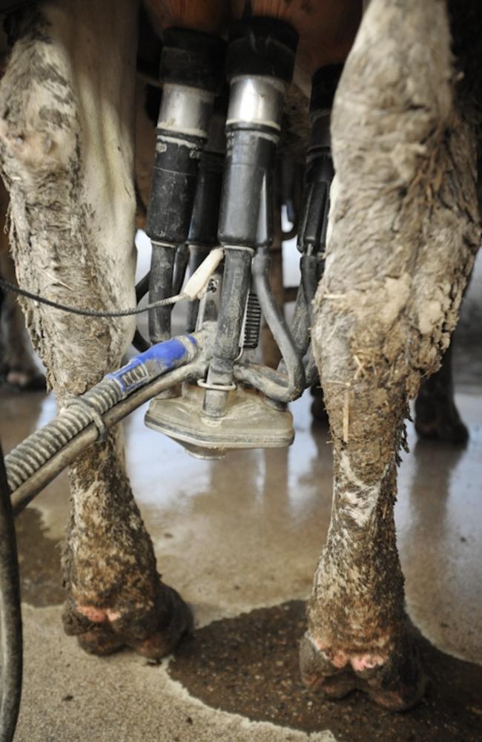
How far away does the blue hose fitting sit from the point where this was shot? It's about 37.8 inches away.
